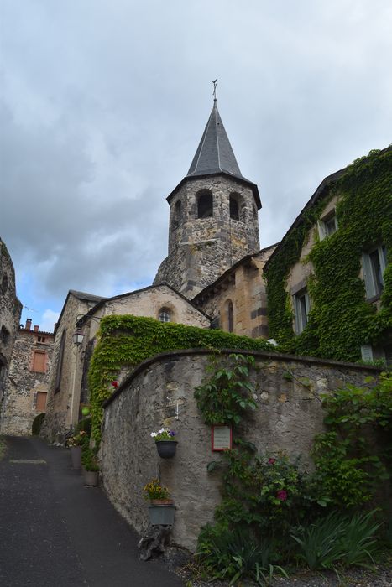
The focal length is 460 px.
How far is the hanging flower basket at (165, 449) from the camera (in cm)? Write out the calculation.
Endpoints: (155, 443), (178, 443)
Real size ≈ 28.0 cm
Size in pixels = 178 − 155 = 23 px
Distance from the camera = focal length × real size / size in pixels = 460 × 28.0 / 23 = 560.0 cm
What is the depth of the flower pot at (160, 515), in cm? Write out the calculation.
Endpoints: (148, 514), (175, 514)
Real size ≈ 31.7 cm
Size in pixels = 175 − 148 = 27 px
Distance from the camera = focal length × real size / size in pixels = 460 × 31.7 / 27 = 540.1 cm
